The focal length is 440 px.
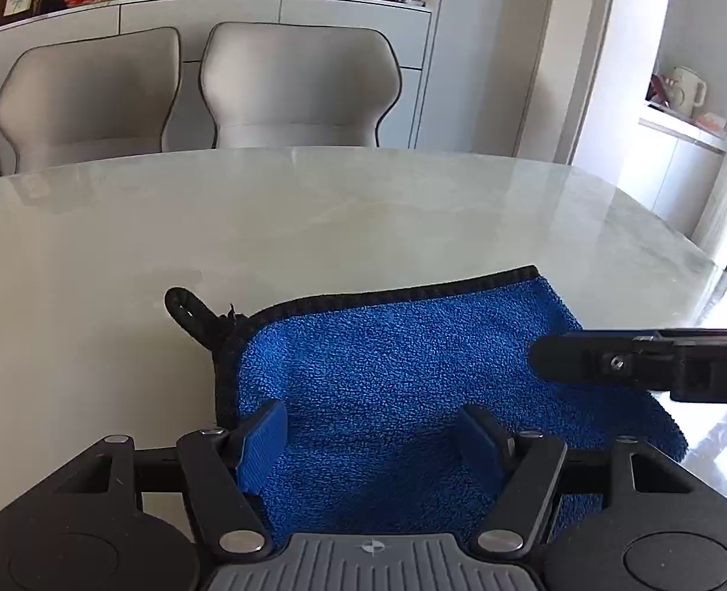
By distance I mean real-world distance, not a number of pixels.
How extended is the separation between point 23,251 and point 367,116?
0.856 meters

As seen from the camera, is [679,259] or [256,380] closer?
[256,380]

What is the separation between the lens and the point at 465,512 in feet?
0.427

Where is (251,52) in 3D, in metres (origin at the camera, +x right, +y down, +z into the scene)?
(-0.245, -0.532, 0.836)

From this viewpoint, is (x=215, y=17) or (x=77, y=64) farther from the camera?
(x=215, y=17)

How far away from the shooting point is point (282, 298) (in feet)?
0.813

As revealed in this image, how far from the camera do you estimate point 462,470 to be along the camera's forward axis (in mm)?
143

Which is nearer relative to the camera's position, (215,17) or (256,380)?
(256,380)

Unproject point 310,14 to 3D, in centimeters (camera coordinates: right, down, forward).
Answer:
(-14.0, -72.4, 96.4)

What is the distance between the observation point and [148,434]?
0.163 m

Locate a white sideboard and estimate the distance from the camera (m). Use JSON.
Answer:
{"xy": [275, 13], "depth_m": 0.936}

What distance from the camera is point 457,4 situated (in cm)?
102.9

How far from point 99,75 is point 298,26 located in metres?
0.462

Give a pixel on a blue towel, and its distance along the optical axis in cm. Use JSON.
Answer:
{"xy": [399, 371], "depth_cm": 18.2}

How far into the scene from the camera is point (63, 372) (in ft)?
0.589

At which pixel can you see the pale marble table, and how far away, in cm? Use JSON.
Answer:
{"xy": [193, 230], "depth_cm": 29.8}

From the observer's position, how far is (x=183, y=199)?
33.6 cm

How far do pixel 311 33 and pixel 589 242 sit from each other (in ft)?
2.682

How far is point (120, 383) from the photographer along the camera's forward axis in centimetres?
18.2

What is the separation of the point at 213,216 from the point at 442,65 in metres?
1.073
